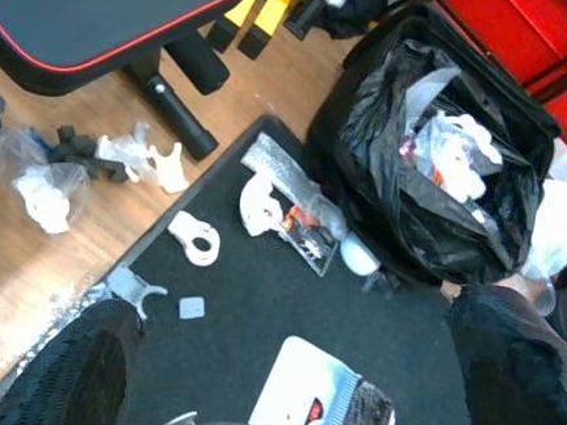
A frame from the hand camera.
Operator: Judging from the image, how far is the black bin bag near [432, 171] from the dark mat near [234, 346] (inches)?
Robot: 20.4 in
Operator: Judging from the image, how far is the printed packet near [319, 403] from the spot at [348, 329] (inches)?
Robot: 6.2 in
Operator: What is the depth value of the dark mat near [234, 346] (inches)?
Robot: 33.4 in
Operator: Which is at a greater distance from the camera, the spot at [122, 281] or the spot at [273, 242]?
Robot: the spot at [273, 242]
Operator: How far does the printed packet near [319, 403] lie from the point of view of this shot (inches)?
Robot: 35.2 in
